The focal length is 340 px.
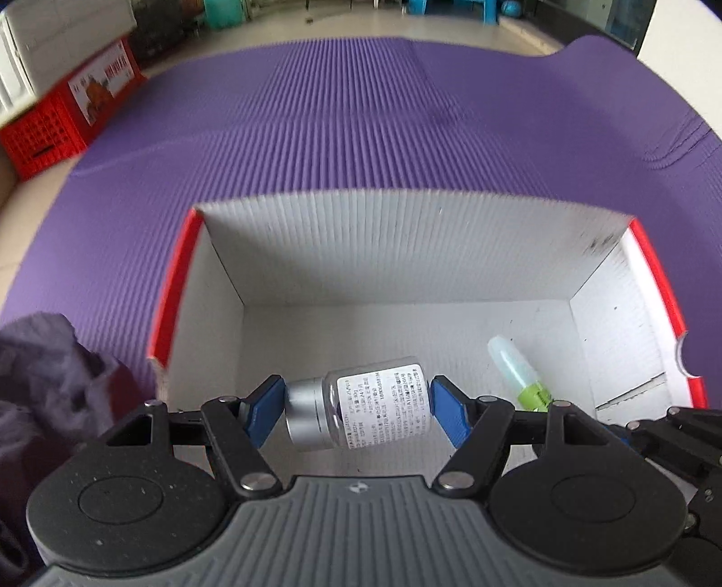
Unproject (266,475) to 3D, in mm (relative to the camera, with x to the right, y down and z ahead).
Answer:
(-19, 36, 61)

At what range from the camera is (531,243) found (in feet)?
0.63

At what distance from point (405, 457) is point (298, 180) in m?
0.27

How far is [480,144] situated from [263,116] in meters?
0.29

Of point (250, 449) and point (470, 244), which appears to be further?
point (470, 244)

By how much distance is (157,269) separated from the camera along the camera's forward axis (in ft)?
0.89

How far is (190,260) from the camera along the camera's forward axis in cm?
15.2

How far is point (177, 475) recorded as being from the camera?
56 mm

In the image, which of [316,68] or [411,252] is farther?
[316,68]

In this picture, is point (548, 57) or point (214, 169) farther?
point (548, 57)

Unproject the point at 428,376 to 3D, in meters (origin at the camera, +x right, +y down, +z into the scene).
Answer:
(0.048, 0.052, 0.223)

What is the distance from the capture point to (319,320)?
0.795 feet

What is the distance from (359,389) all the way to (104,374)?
17.8 centimetres

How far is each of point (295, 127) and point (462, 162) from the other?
0.21 m

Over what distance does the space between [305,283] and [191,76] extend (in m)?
0.62

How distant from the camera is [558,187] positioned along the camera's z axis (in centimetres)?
33.4

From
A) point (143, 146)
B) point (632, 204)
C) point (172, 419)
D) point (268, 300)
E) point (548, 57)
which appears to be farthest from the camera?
point (548, 57)

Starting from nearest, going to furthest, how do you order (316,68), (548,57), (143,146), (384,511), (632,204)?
1. (384,511)
2. (632,204)
3. (143,146)
4. (316,68)
5. (548,57)

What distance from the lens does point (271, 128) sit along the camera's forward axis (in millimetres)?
381

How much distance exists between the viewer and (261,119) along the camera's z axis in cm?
39.6

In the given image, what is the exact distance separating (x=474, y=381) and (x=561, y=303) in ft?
0.36

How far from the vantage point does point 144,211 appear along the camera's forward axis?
0.31 meters

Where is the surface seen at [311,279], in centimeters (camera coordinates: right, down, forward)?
(-3.0, -1.3, 21.9)
